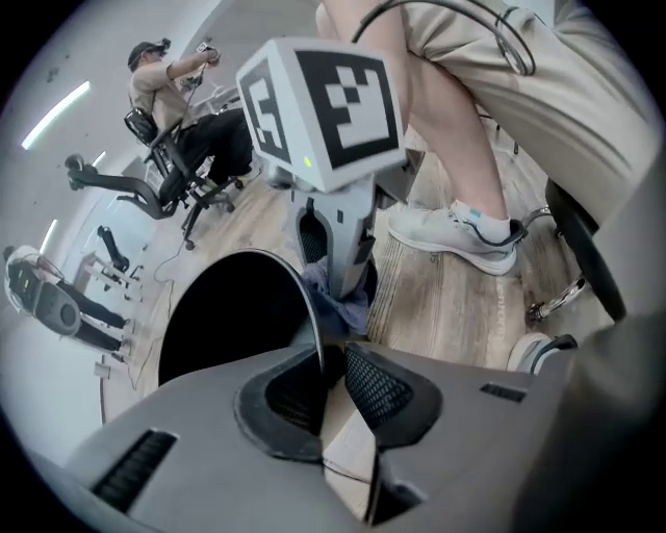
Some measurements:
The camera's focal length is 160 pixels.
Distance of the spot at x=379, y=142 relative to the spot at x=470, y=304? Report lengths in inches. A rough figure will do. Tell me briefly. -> roughly 14 in
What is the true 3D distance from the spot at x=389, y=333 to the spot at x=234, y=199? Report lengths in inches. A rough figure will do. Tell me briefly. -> About 50 in apart.
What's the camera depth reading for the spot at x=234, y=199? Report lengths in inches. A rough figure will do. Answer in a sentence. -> The spot at x=234, y=199 sits about 39 in away.
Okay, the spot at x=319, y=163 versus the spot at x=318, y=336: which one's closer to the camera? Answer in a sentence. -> The spot at x=319, y=163 is closest.
